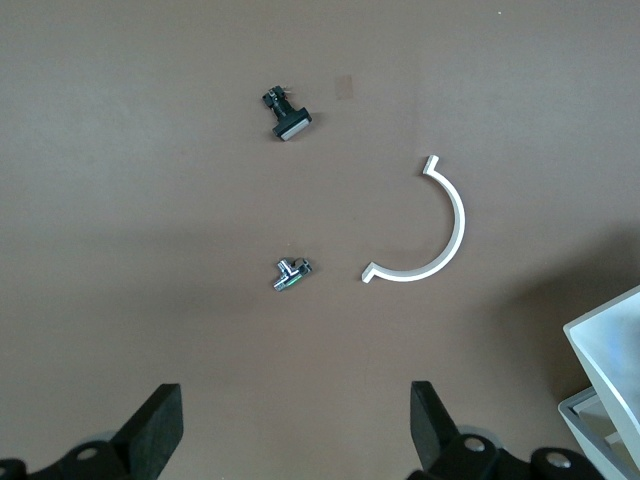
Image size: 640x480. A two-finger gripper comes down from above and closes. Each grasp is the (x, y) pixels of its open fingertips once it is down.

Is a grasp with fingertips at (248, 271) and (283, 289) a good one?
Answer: No

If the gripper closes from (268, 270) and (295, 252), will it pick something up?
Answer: Yes

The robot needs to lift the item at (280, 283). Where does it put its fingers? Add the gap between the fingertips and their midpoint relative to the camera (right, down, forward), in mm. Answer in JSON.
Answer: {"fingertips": [[276, 253], [299, 286]], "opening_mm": 58, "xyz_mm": [-49, 36, 551]}

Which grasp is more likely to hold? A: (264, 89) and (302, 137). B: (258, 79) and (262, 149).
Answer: A

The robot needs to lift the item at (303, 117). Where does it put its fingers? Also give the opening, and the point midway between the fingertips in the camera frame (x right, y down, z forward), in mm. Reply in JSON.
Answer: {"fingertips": [[266, 132], [314, 105]], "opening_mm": 71, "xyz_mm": [-43, -164, 506]}

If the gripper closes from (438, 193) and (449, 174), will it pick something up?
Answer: Yes

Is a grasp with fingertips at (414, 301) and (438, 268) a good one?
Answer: No

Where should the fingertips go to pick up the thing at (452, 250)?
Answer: [[440, 242], [459, 252]]

